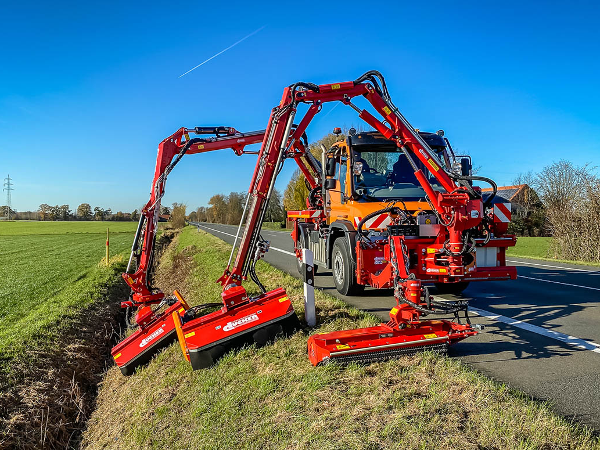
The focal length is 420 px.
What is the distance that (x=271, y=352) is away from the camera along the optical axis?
15.4 ft

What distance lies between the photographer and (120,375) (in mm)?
5989

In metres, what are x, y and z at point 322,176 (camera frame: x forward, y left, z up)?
(8.43, -0.45, 0.97)

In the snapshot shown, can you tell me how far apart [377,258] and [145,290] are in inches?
137

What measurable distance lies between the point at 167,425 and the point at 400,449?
7.56ft

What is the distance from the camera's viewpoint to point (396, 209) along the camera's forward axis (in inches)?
244

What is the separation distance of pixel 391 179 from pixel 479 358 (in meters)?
3.91

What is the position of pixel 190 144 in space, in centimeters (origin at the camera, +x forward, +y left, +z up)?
(633, 166, 122)

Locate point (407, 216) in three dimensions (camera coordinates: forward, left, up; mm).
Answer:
(6224, -1592, 130)

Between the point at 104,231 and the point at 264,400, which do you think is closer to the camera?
the point at 264,400

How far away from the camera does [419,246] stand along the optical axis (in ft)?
19.7

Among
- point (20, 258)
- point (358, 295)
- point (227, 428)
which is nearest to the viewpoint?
point (227, 428)

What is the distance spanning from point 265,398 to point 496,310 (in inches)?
168

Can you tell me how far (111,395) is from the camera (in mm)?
5599

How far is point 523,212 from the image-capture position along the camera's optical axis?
38.2 m

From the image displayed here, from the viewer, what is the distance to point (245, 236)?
554 cm

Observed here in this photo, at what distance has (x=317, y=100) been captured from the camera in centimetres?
617

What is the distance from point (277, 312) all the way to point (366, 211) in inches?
100

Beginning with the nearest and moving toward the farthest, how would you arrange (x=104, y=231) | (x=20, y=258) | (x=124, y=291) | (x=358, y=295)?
(x=358, y=295), (x=124, y=291), (x=20, y=258), (x=104, y=231)

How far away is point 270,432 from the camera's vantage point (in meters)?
3.29

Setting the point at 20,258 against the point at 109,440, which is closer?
the point at 109,440

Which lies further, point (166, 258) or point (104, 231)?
point (104, 231)

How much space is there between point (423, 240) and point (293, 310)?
2240 mm
